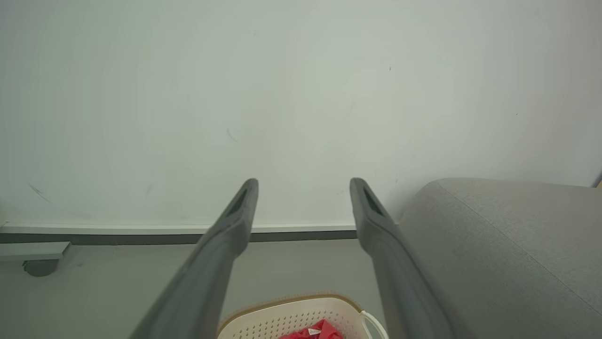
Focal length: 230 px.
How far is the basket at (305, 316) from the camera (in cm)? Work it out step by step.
Actual size ~ 26.0 cm
Edge pixels: (230, 316), (373, 316)
Size in pixels = 373 - 230 = 143 px
Distance from the camera = focal length * actual size / size in pixels = 230 * 26.0 / 143 = 41.8 cm
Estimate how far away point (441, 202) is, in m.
0.605
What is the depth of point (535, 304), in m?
0.381
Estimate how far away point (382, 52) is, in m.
0.559
